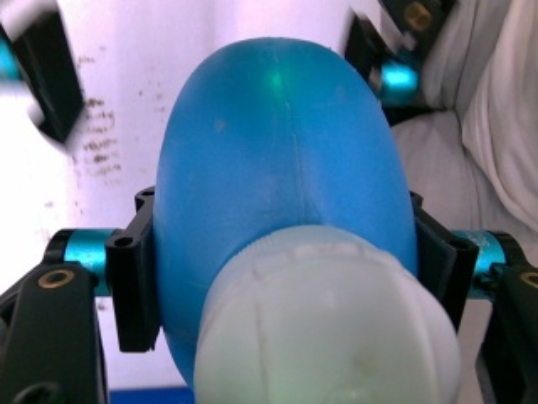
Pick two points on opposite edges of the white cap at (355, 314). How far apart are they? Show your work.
True span ≈ 3.9 cm
Opposite edges: (204, 314), (444, 314)
Apparent span = 444 − 204 = 240 px
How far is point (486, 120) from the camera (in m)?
0.397
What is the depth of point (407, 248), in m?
0.086
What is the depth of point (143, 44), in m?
0.288
